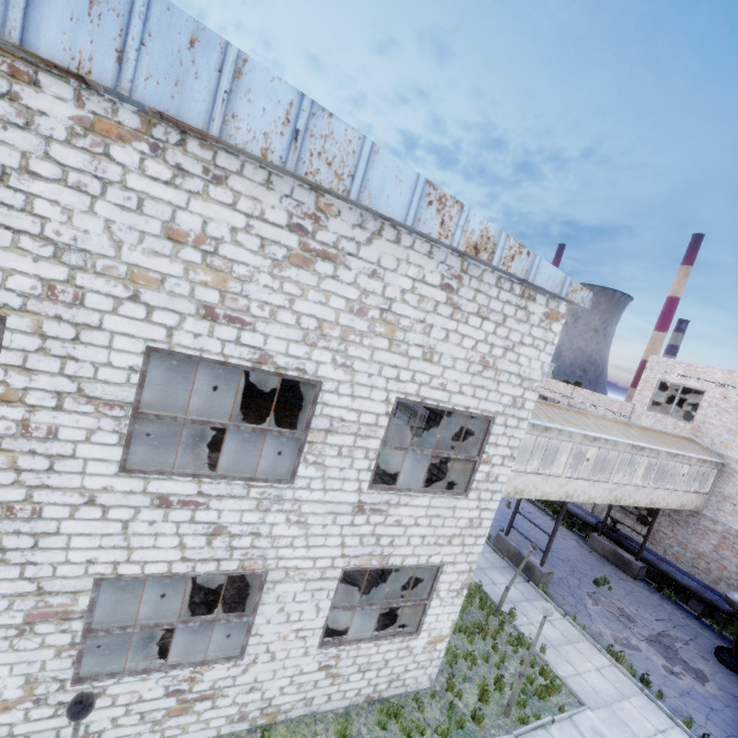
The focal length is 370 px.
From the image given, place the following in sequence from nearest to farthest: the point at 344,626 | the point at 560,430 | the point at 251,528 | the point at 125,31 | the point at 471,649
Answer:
the point at 125,31
the point at 251,528
the point at 344,626
the point at 471,649
the point at 560,430

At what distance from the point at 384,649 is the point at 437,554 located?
2745 millimetres

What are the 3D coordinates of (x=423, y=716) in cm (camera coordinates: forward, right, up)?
(908, 135, -855)

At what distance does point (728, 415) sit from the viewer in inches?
811

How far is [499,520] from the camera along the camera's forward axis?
2245 centimetres

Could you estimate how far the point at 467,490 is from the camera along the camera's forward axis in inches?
359

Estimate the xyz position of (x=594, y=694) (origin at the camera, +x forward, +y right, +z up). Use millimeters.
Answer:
(11734, 7169, -10359)

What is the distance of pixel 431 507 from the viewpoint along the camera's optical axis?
8727 millimetres

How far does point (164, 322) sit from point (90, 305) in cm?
93

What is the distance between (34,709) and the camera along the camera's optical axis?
616 cm

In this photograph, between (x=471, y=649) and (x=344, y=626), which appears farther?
(x=471, y=649)

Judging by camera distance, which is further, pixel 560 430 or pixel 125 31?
pixel 560 430

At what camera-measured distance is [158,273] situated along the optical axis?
5.42m

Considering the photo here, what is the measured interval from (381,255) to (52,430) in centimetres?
582

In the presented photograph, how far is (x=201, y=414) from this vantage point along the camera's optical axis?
12.2 m

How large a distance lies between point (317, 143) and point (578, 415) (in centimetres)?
1534

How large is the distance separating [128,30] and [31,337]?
160 inches

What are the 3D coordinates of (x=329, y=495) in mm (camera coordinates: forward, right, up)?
(7500, -809, -2566)

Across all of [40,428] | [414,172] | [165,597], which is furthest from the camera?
[165,597]

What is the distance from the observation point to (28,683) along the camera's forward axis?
6031 mm

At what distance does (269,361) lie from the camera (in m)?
6.38

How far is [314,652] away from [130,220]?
9256mm

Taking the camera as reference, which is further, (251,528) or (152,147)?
(251,528)
